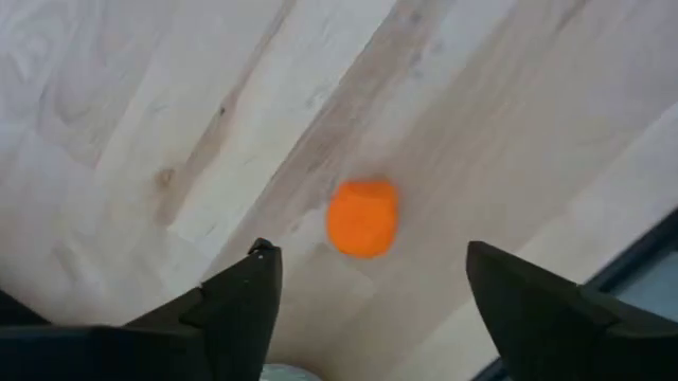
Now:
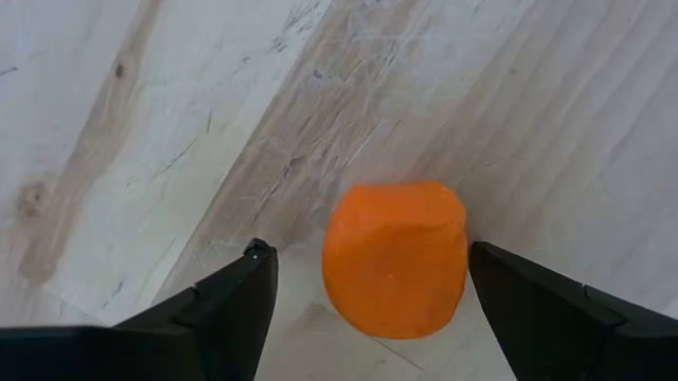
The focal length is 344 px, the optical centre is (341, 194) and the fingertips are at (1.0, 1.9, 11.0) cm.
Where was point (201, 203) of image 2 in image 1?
[262, 184]
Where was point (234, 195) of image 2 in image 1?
[281, 180]
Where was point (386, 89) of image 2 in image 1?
[364, 130]
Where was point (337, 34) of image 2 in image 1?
[341, 99]
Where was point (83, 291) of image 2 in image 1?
[190, 231]
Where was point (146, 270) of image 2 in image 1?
[227, 220]
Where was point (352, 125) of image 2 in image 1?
[346, 148]
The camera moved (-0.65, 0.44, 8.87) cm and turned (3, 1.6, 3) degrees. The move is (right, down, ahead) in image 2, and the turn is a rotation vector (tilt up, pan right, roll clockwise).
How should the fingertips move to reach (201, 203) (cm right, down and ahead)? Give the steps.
Match in image 1: (262, 184)
Lens distortion: small
Without the rotation = (262, 184) rotated by (-3, -1.6, -3) degrees = (252, 206)
Disparity in x = 252 - 201 = 51 px
Pixels from centre = 252 - 341 = -89 px
Depth = (focal length · move right - pixels from centre · move ahead) / disparity = (344 · (-0.65) - (-89) · 8.87) / 51 = (-223.6 - (-789.43)) / 51 = 565.83 / 51 = 11.1 cm
Right of the camera = (x - centre x) · depth / focal length = (201 - 341) · 11.1 / 344 = -4.5 cm
Down from the camera = (y - centre y) · depth / focal length = (203 - 194) · 11.1 / 344 = 0.3 cm
Offset = (right, down, depth) - fingertips = (-4.5, 0.3, 11.1) - (1.0, 1.9, 11.0) = (-5.5, -1.6, 0.1) cm
Between the fingers? no
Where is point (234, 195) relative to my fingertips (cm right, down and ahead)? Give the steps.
Match in image 1: (281, 180)
Lens distortion: small
Without the rotation = (281, 180) rotated by (-3, -1.6, -3) degrees = (271, 201)
Disparity in x = 271 - 234 = 37 px
Pixels from centre = 271 - 341 = -70 px
Depth = (focal length · move right - pixels from centre · move ahead) / disparity = (344 · (-0.65) - (-70) · 8.87) / 37 = (-223.6 - (-620.9)) / 37 = 397.3 / 37 = 10.7 cm
Right of the camera = (x - centre x) · depth / focal length = (234 - 341) · 10.7 / 344 = -3.3 cm
Down from the camera = (y - centre y) · depth / focal length = (195 - 194) · 10.7 / 344 = 0.0 cm
Offset = (right, down, depth) - fingertips = (-3.3, 0.0, 10.7) - (1.0, 1.9, 11.0) = (-4.3, -1.9, -0.3) cm
Between the fingers? no
